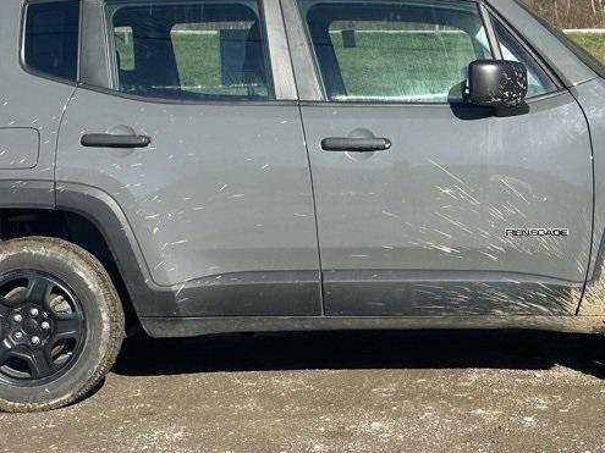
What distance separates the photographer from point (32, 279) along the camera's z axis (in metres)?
5.16

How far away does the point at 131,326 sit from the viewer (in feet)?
18.3

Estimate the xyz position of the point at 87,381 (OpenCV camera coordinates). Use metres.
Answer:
(-0.90, 0.65, 5.17)

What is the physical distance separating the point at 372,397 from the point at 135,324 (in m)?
1.15

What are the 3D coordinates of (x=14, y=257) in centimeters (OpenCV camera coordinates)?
(-120, 12, 513)

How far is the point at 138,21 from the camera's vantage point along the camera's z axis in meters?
5.11

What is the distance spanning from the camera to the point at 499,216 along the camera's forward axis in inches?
192

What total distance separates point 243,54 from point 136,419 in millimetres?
1580

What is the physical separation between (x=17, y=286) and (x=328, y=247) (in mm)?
1343

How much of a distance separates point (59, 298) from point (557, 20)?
43.7 m

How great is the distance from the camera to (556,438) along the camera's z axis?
15.2 feet

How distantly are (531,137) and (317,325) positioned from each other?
118cm

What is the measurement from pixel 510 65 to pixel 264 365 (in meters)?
1.98

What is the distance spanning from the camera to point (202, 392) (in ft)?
17.8

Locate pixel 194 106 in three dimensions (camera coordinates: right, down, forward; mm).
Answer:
(-444, -497, 5002)

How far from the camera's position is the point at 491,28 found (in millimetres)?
4965

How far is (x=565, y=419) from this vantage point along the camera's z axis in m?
4.85

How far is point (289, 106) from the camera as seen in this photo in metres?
4.95
